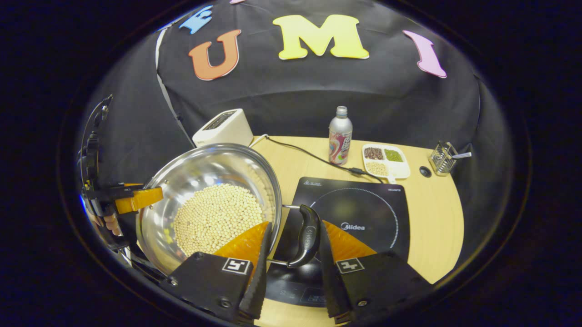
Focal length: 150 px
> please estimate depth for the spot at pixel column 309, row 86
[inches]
approx. 20.0 inches
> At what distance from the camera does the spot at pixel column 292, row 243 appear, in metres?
approx. 0.233 metres
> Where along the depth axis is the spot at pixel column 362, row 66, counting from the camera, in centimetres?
approx. 38.0 centimetres
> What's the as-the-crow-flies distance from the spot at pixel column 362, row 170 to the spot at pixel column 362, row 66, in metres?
approx. 0.455 metres
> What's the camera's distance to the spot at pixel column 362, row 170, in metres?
approx. 0.390 metres
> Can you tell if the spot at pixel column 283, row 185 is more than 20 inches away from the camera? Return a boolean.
false
